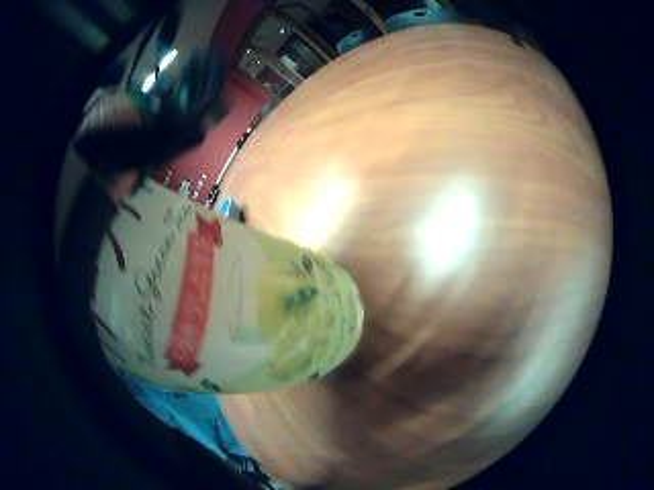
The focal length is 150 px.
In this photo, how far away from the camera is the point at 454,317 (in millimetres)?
45

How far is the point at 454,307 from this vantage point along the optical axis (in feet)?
0.153

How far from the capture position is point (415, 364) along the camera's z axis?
4.9 cm
